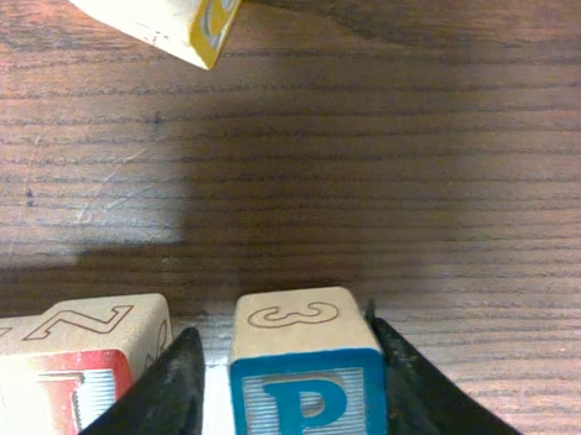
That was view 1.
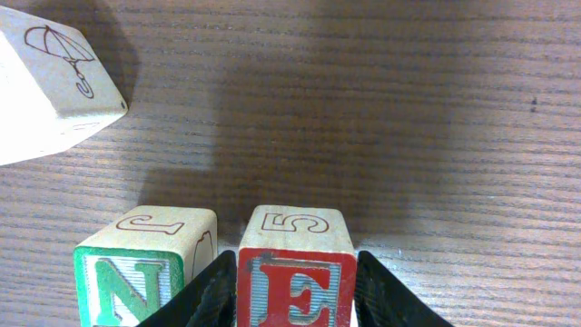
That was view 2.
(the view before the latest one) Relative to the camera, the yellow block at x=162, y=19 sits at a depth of 6.7 cm.
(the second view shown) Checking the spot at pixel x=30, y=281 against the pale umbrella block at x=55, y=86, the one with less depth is the pale umbrella block at x=55, y=86.
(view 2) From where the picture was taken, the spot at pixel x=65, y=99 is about 7.2 cm away.
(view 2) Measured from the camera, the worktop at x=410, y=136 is 9.5 cm away.
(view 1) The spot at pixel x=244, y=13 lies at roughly 9.5 cm from the camera.
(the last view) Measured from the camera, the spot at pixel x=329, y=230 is 8.5 cm away.
